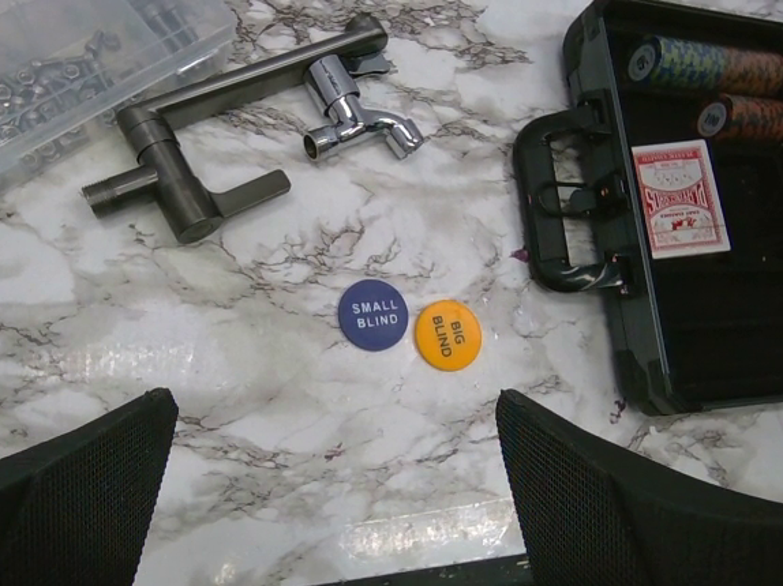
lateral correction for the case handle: Right: 6 inches
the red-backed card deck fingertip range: 15 inches
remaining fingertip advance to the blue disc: 6 inches
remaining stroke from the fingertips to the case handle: 8 inches
